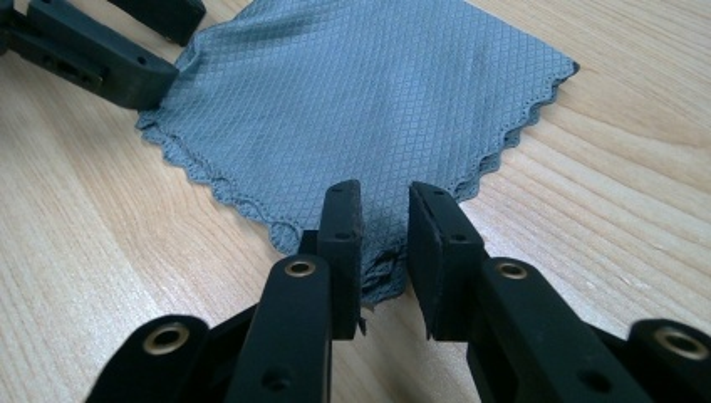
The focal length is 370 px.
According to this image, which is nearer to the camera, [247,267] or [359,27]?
[247,267]

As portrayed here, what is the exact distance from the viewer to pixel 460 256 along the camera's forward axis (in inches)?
2.75

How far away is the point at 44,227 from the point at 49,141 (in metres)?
0.037

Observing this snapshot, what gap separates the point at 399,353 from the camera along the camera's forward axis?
0.098m

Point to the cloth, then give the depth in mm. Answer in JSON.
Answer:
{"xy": [352, 101], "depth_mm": 130}

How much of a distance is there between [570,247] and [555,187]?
0.021m

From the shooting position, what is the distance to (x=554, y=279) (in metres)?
0.107

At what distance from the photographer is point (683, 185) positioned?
121 millimetres

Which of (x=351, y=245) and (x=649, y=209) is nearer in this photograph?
(x=351, y=245)

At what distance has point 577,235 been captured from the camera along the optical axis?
11.3 cm

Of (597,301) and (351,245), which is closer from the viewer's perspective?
(351,245)

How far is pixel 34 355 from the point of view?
101mm

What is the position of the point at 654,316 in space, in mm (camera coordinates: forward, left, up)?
(101, -84, -32)

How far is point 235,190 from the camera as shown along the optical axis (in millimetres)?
122

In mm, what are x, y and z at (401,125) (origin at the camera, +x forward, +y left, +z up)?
(130, -17, 27)

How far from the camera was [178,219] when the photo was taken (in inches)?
4.70

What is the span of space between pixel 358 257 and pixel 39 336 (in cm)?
10.0

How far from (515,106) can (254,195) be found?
0.096 m
